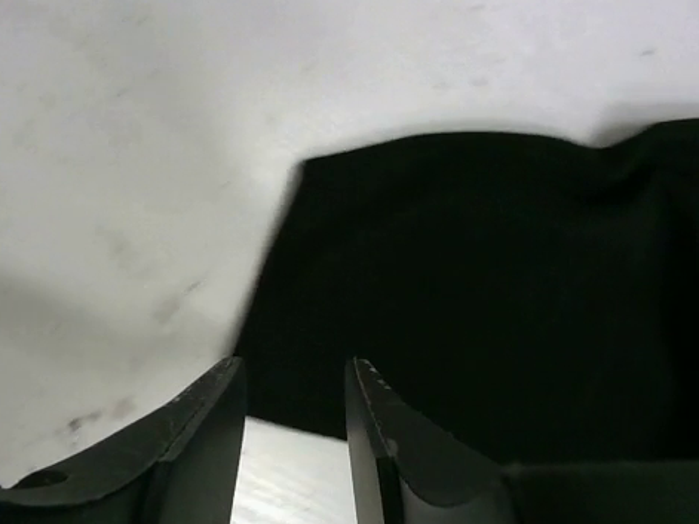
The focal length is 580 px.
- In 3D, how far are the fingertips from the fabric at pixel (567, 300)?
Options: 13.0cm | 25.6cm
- 13.0cm
